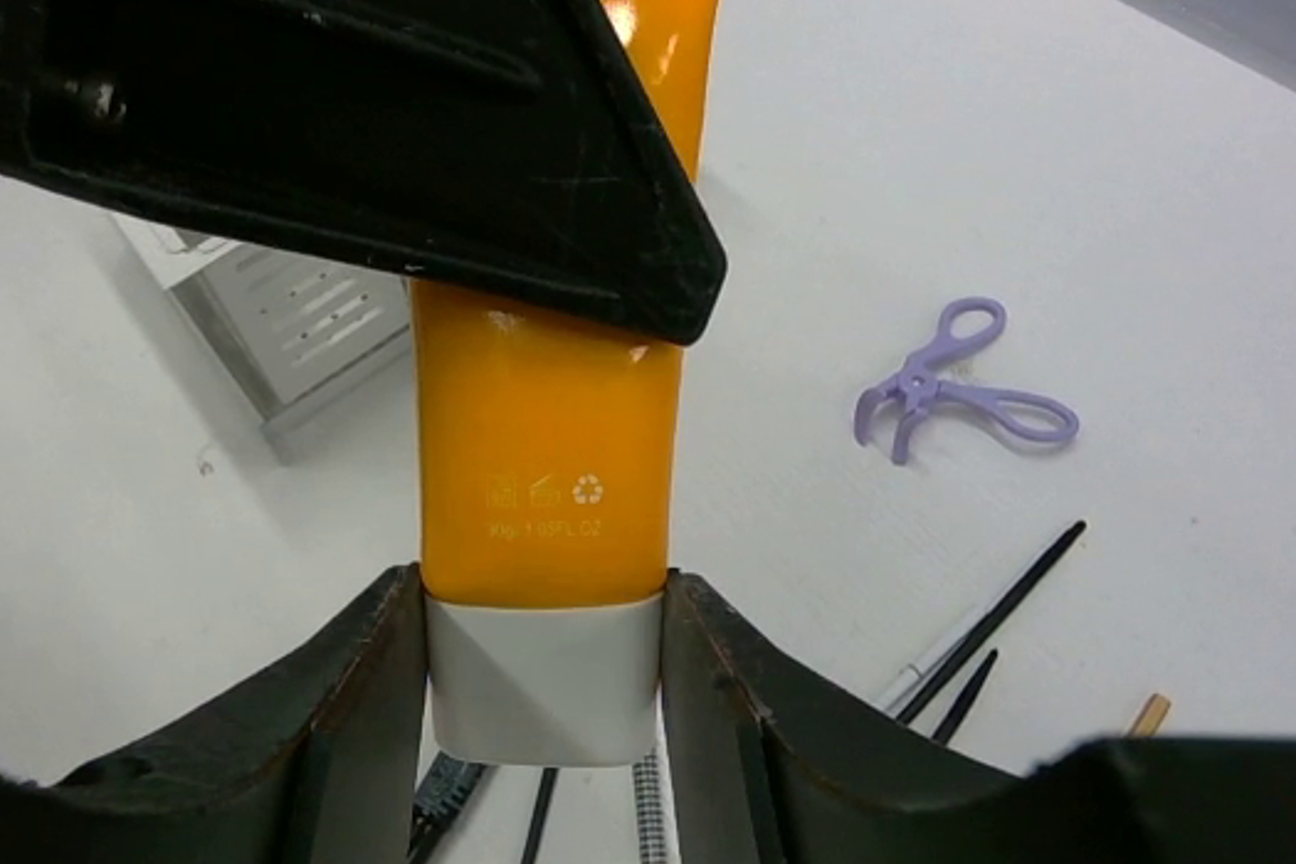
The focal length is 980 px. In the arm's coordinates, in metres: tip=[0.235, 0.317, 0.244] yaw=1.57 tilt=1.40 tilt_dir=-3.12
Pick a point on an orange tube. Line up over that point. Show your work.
Orange tube: pixel (551, 435)
Spot straight below the gripper: (542, 591)
Gap right in the picture ≈ 0.005 m
Gap up in the picture ≈ 0.008 m
Picture right, in the arm's axes = (cos(yaw), sin(yaw)) = (cos(1.57), sin(1.57)) = (0.001, 1.000)
Picture up, in the arm's axes = (-sin(yaw), cos(yaw)) = (-1.000, 0.001)
Move = gap right × picture right + gap up × picture up = 0.005 × (0.001, 1.000) + 0.008 × (-1.000, 0.001) = (-0.008, 0.005) m
Goal = tip + move = (0.235, 0.317) + (-0.008, 0.005) = (0.227, 0.322) m
Distance to move = √((-0.008)² + 0.005²) = 0.009 m
Lined up already (within 0.02 m)? 0.009 < 0.02, so yes
